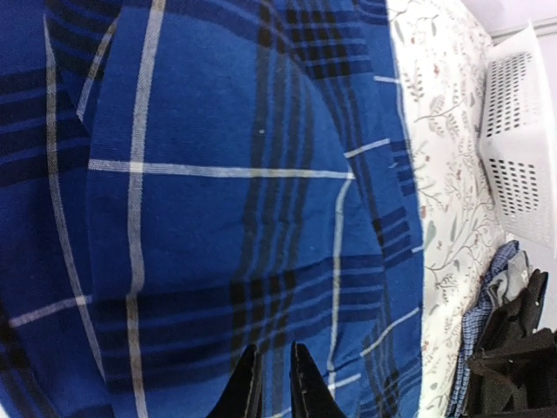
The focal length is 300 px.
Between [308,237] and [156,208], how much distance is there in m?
0.068

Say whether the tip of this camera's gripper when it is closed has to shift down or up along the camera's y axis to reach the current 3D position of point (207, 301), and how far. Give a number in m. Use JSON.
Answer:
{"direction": "up", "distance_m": 0.019}

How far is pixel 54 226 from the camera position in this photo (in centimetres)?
7.5

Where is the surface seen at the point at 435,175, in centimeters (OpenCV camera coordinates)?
(14.5, -2.7, 24.2)

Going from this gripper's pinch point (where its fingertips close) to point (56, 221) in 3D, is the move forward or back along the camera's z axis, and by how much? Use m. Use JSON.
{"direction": "back", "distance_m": 0.019}

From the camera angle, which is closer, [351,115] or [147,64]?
[147,64]

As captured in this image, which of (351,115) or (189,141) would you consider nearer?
(189,141)

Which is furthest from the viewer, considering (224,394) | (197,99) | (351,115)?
(351,115)

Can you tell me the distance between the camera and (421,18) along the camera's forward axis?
0.245 meters

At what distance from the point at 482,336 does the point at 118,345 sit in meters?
0.410

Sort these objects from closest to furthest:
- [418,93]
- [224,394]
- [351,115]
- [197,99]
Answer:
[224,394]
[197,99]
[351,115]
[418,93]

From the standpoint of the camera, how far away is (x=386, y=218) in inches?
7.03

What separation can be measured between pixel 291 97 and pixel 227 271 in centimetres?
6.8

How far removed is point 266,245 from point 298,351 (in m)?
0.042

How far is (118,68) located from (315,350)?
14.9 centimetres

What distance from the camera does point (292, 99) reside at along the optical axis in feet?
0.358

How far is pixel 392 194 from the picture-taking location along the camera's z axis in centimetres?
18.0

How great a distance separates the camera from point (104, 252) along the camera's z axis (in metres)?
0.078

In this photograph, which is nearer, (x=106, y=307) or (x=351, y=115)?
(x=106, y=307)

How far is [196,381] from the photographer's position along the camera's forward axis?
0.094 meters

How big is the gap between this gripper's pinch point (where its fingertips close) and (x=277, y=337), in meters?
0.030

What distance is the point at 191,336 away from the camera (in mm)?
92

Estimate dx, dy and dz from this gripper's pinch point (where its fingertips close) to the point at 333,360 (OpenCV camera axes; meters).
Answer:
(0.032, 0.035, 0.054)

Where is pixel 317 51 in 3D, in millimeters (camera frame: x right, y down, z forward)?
(21, -78, 137)

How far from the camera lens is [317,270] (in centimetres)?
13.7

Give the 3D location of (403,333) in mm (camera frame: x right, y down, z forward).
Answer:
(95, 95, 193)

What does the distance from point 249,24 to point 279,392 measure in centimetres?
16.3
